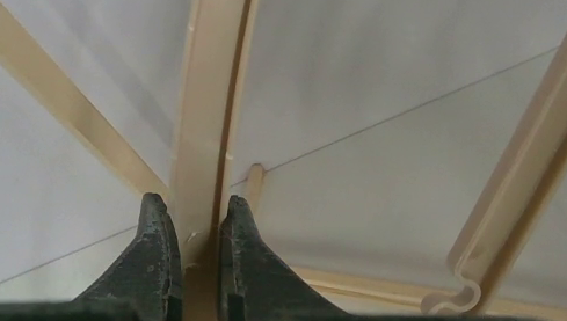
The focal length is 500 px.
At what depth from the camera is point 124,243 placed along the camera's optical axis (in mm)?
657

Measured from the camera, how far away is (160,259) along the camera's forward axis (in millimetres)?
94

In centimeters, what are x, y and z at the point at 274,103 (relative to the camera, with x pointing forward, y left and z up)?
(56.1, 1.2, 6.3)

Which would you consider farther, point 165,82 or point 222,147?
point 165,82

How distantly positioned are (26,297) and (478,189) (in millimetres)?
589

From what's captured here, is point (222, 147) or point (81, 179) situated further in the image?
point (81, 179)

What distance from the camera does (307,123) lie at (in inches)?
23.83

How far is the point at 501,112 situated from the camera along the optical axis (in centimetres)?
60.4

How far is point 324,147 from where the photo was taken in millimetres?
646

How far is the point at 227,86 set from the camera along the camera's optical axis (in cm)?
10.6

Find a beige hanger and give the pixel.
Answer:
(216, 78)

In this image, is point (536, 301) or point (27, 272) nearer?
point (536, 301)

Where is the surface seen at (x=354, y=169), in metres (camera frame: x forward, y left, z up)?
(0.617, -0.081, -0.011)

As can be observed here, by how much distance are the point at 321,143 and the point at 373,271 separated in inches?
6.94

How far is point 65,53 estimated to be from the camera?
0.424 m

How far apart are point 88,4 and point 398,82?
0.356 m

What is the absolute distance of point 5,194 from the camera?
541 mm

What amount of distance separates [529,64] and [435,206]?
8.44 inches
